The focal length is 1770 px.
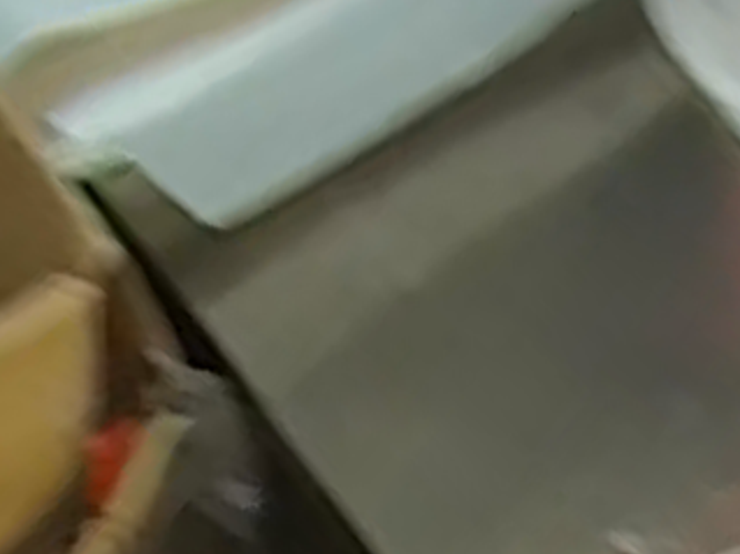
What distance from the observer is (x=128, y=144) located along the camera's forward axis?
1.938 feet

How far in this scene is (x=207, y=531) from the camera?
0.617 m

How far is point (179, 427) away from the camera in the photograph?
57.4 centimetres

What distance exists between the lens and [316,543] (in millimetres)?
579

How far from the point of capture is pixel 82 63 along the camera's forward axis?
1.955 ft

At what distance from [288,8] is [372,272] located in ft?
0.327

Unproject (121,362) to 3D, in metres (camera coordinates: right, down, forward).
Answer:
(-0.082, 0.029, 0.595)

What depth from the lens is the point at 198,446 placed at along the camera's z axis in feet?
1.925

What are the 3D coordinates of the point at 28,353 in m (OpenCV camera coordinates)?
(-0.097, 0.022, 0.513)

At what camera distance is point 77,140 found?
585 mm

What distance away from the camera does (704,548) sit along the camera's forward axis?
0.513 metres

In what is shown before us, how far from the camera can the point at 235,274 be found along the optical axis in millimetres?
668

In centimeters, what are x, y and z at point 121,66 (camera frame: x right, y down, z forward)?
(-8.2, -7.0, 59.7)
